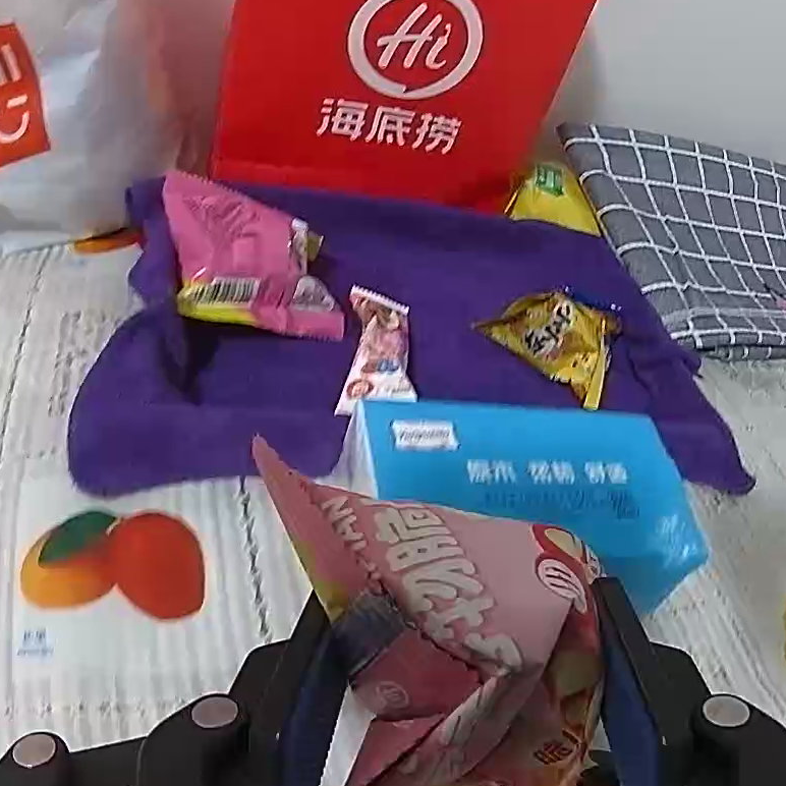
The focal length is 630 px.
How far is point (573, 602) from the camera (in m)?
0.106
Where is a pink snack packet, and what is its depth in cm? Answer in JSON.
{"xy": [243, 251], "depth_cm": 29.7}
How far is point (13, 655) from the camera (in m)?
0.186
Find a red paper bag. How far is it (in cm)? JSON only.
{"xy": [413, 4], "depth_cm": 31.2}
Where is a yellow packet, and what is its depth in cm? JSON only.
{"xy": [560, 335], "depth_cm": 36.7}
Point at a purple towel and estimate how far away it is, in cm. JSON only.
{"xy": [175, 399], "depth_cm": 25.7}
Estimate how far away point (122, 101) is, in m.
0.283
